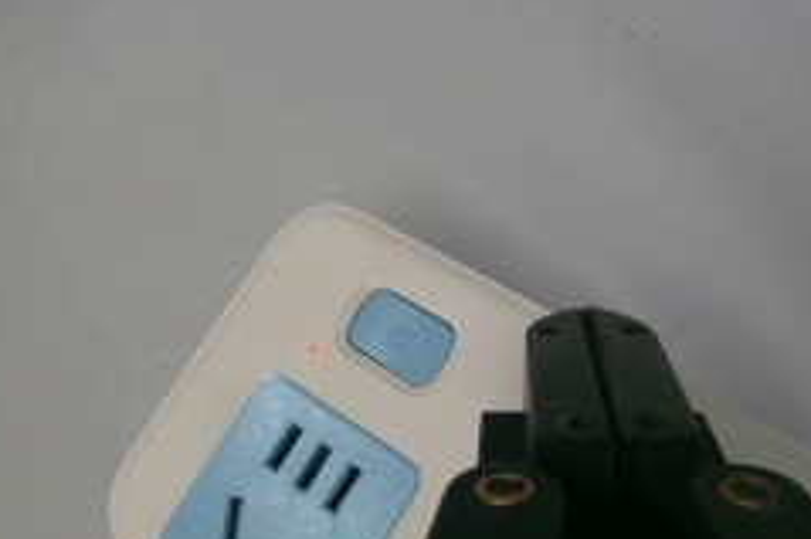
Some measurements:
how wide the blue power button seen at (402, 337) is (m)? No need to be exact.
0.01 m

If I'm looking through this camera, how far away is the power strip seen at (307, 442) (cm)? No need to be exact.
12 cm

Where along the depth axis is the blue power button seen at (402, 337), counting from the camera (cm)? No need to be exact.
12 cm

